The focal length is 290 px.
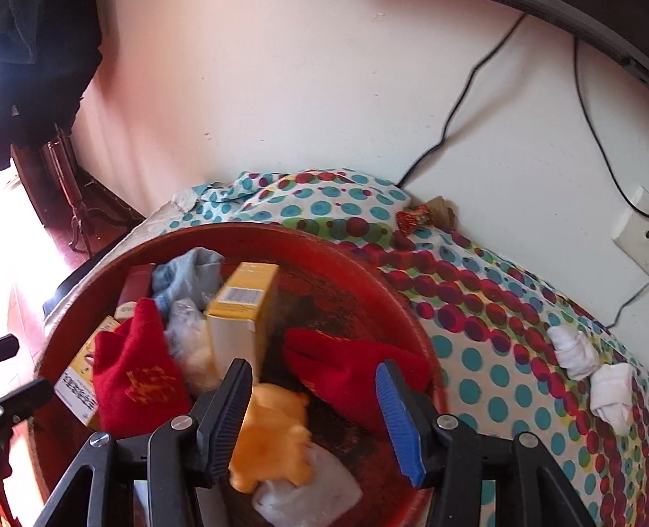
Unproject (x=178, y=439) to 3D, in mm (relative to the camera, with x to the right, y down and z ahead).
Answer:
(-38, 45, 59)

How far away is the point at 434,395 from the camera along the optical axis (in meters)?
0.171

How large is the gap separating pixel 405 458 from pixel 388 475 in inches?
5.18

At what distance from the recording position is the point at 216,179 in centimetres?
64.5

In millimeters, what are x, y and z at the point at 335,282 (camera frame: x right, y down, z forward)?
(10, 18, 275)

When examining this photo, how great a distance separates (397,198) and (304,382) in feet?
0.903

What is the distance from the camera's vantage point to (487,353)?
240mm

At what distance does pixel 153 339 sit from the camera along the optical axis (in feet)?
0.523

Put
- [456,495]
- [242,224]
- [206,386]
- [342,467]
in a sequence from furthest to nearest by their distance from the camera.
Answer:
[242,224], [206,386], [342,467], [456,495]

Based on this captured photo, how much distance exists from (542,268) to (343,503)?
37.0cm

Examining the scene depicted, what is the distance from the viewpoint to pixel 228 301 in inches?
6.57

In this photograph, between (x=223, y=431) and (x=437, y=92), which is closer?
(x=223, y=431)

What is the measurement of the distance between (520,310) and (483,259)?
8.3 centimetres

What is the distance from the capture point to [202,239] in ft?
0.892

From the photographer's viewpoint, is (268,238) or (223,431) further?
(268,238)

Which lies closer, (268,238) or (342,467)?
(342,467)

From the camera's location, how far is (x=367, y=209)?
0.338m

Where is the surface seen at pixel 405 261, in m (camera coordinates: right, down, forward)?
(0.088, -0.003, 0.312)

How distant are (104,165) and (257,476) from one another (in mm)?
1660

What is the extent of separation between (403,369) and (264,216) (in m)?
0.230

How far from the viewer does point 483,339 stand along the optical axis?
0.823 feet

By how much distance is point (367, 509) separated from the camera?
142mm

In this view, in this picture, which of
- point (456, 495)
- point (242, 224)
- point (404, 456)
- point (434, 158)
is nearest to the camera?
point (456, 495)
